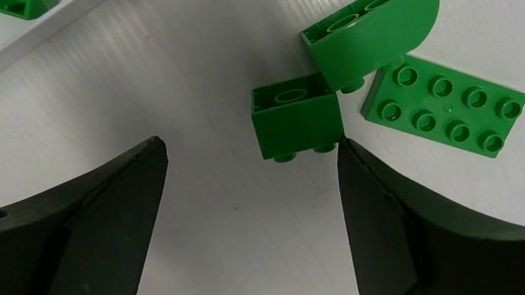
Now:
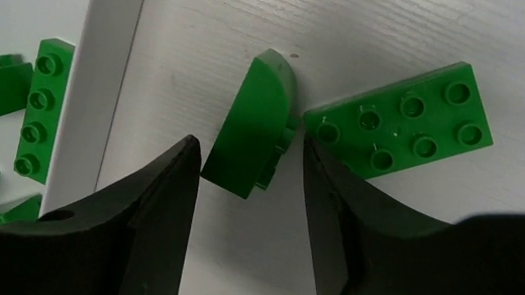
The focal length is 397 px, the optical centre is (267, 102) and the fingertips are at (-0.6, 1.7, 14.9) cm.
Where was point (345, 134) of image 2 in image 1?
[419, 86]
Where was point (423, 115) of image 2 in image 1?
[479, 109]
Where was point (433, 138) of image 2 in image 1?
[470, 130]
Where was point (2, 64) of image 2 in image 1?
out of view
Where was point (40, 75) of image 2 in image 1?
out of view
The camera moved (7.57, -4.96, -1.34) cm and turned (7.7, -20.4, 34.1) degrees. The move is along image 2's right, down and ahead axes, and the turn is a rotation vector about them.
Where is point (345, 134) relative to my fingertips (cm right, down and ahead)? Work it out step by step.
Same point in image 1: (419, 86)
Lens distortion: small
With the camera's turn undone = (419, 86) rotated by (-7.7, 20.4, -34.1) degrees = (573, -8)
Parallax in x = 573 − 345 = 228 px
Pixels from centre = 573 − 267 = 306 px
Depth = (focal length × move right − pixels from centre × move ahead) ÷ parallax = (397 × 7.57 − 306 × (-1.34)) ÷ 228 = (3005.29 − (-410.04)) ÷ 228 = 3415.33 ÷ 228 = 15.0 cm
Right of the camera = (x − centre x) × depth ÷ focal length = (345 − 267) × 15.0 ÷ 397 = 2.9 cm
Down from the camera = (y − centre y) × depth ÷ focal length = (134 − 102) × 15.0 ÷ 397 = 1.2 cm
Offset = (right, down, depth) − fingertips = (2.9, 1.2, 15.0) − (-0.6, 1.7, 14.9) = (3.5, -0.5, 0.1) cm
Would the fingertips close on that exact spot? maybe
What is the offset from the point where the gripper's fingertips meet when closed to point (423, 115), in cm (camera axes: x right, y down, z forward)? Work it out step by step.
Same point in image 1: (479, 109)
Lens distortion: small
With the camera's turn undone = (479, 109) rotated by (-7.7, 20.4, -34.1) degrees = (671, -36)
Parallax in x = 671 − 423 = 248 px
Pixels from centre = 671 − 267 = 404 px
Depth = (focal length × move right − pixels from centre × move ahead) ÷ parallax = (397 × 7.57 − 404 × (-1.34)) ÷ 248 = (3005.29 − (-541.36)) ÷ 248 = 3546.65 ÷ 248 = 14.3 cm
Right of the camera = (x − centre x) × depth ÷ focal length = (423 − 267) × 14.3 ÷ 397 = 5.6 cm
Down from the camera = (y − centre y) × depth ÷ focal length = (115 − 102) × 14.3 ÷ 397 = 0.5 cm
Offset = (right, down, depth) − fingertips = (5.6, 0.5, 14.3) − (-0.6, 1.7, 14.9) = (6.2, -1.2, -0.6) cm
Would the fingertips close on that exact spot? no
